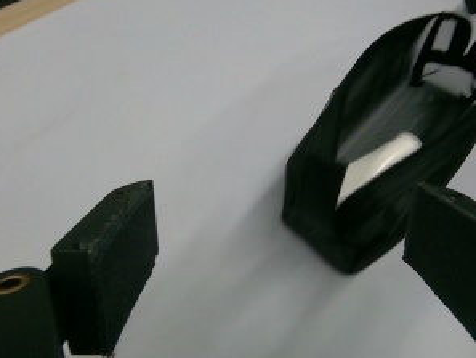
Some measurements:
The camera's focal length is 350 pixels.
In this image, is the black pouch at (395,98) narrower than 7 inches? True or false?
True
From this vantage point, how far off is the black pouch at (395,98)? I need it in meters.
0.297
